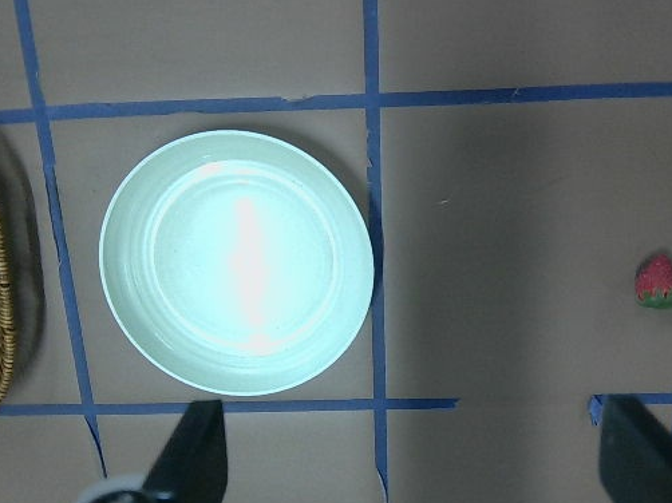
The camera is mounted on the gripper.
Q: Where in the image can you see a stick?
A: No stick in view, so I can't say.
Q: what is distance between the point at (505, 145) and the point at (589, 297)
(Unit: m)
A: I'd say 0.134 m.
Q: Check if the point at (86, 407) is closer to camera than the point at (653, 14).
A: no
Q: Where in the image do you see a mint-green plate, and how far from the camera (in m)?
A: (238, 260), 0.473 m
